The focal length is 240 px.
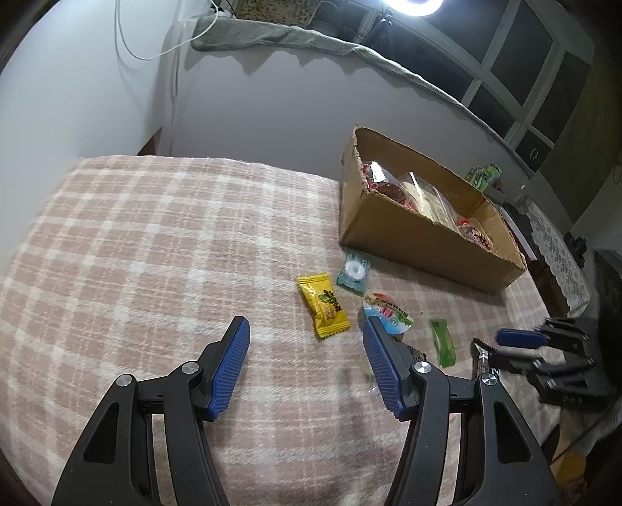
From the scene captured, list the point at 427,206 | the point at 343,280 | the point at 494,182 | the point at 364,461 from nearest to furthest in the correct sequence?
1. the point at 364,461
2. the point at 343,280
3. the point at 427,206
4. the point at 494,182

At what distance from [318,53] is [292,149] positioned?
0.30 metres

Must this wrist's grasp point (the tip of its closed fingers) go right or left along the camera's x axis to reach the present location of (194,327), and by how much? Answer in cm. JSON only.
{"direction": "left", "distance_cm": 7.0}

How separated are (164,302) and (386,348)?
0.14 meters

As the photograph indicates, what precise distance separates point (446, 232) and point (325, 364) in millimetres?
147

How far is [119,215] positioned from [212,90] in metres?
0.52

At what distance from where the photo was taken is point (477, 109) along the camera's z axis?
1.17 meters

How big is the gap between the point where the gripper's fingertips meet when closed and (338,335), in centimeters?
4.5

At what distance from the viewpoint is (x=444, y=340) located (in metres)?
0.18

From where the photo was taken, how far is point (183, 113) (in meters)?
0.51

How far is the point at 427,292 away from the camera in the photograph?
21.8cm

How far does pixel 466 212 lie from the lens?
1.121 ft

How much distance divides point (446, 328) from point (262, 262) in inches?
7.05

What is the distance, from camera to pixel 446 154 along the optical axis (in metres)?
0.71

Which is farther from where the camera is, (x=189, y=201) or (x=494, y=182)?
(x=494, y=182)

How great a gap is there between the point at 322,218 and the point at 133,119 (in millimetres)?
470

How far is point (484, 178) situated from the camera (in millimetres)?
714

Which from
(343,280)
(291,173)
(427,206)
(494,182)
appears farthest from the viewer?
(494,182)

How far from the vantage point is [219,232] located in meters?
0.19

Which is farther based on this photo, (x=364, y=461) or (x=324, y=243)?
(x=324, y=243)

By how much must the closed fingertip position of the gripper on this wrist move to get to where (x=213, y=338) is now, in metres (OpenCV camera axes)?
(-0.057, 0.014, 0.005)

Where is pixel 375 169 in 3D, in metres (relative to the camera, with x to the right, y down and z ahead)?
(0.063, -0.080, 0.200)

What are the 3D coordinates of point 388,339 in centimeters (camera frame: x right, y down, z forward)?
(3.5, 3.4, 9.3)

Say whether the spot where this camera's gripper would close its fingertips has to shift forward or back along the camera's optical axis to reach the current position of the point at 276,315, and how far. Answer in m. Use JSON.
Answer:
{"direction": "forward", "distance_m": 0.028}

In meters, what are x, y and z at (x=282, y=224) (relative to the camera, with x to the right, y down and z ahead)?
(-0.021, -0.032, 0.214)

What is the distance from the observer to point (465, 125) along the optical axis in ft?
1.99

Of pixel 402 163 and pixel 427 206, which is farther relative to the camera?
pixel 402 163
